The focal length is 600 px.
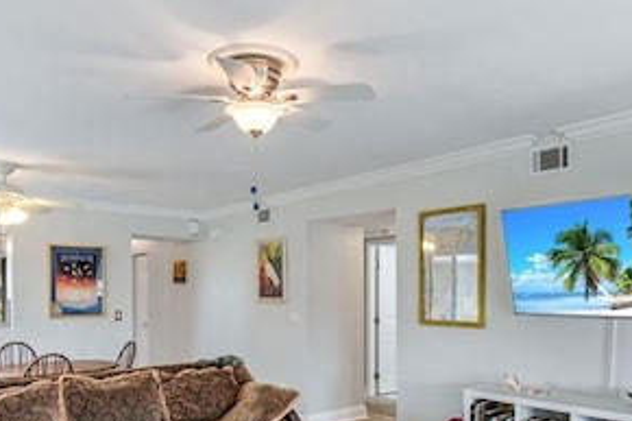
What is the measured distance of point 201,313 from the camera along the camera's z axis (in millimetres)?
7435

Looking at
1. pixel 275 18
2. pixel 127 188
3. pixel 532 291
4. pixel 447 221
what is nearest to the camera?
pixel 275 18

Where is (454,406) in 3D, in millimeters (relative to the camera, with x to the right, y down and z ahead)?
(1081, 1543, 4469)

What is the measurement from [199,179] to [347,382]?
268 centimetres

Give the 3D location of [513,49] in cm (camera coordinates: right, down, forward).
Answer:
(85, -68, 268)

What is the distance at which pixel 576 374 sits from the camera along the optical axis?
3.71m

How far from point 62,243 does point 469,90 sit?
4.89m

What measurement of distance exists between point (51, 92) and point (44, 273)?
3.69 metres

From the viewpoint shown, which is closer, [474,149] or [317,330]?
[474,149]

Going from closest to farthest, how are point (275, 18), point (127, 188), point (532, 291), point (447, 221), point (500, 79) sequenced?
point (275, 18), point (500, 79), point (532, 291), point (447, 221), point (127, 188)

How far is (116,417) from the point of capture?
3704mm

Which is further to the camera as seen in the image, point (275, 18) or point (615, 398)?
point (615, 398)

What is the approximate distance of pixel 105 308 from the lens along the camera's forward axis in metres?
6.62

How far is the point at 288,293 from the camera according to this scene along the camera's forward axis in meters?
6.16

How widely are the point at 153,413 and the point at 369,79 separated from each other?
8.45 ft

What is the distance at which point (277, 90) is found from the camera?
2.97 metres

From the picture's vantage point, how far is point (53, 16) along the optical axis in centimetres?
235

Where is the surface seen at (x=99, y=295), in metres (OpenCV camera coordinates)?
(-2.42, 0.98, 6.60)

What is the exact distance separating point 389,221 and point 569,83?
2.98m

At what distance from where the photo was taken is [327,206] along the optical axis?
5.81 meters

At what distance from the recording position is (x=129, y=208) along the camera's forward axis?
22.7 feet

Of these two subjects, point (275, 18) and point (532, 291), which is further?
point (532, 291)

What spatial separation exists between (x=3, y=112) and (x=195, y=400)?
2.19 metres
